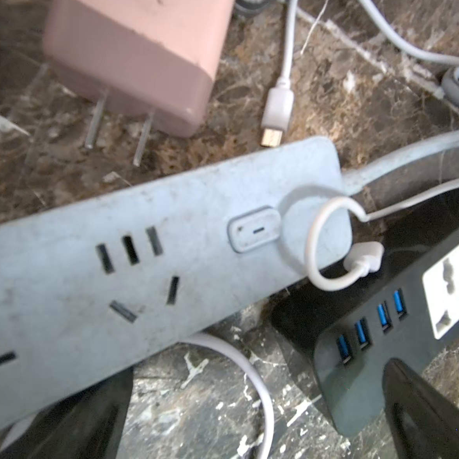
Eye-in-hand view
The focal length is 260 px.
In the camera picture, the jaws need to travel toward the grey strip at [85, 295] by going up.
Measured sideways from the fingers, the position of the grey strip at [85, 295] is 0.04 m to the left.
